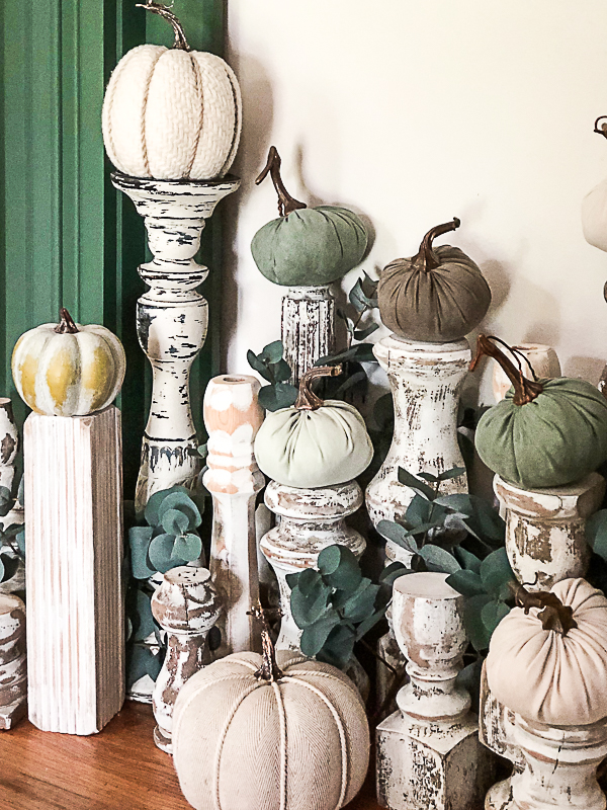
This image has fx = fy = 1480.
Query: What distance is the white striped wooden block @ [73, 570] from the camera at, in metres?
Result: 1.275 m.
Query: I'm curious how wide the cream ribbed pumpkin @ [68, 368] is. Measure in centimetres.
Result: 9.5 cm.
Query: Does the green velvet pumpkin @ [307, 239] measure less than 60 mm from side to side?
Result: No.
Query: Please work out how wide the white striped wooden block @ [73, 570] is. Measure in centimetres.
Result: 7.9 cm.
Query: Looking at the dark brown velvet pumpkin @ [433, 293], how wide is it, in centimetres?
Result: 8.8 cm.
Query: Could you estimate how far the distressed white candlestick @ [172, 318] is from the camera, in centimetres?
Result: 132.3 cm.
